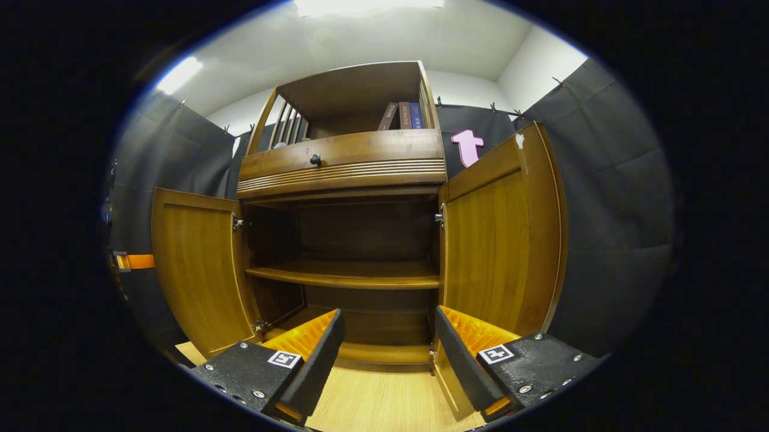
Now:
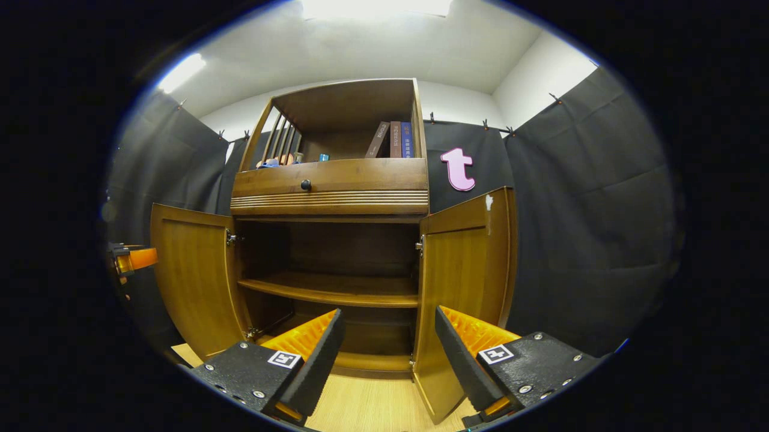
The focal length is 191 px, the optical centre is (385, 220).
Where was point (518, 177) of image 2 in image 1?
hidden
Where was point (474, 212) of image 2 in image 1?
[504, 156]
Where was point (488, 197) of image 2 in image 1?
[517, 136]
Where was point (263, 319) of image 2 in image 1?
[272, 311]
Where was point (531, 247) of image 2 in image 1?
hidden
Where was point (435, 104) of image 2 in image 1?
[441, 90]
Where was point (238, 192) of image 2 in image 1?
[245, 175]
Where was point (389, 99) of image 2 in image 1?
[395, 80]
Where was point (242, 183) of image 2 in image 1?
[249, 166]
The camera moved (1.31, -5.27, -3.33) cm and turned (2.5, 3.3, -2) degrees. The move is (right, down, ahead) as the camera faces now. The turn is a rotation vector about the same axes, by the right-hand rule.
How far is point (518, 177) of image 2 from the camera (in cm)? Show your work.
Same point in image 1: hidden, so can't triangulate
Estimated depth ≈ 102.1 cm
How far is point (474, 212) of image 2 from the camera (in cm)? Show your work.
Same point in image 1: (504, 156)
Lens distortion: too large to triangulate
Estimated depth ≈ 20.8 cm
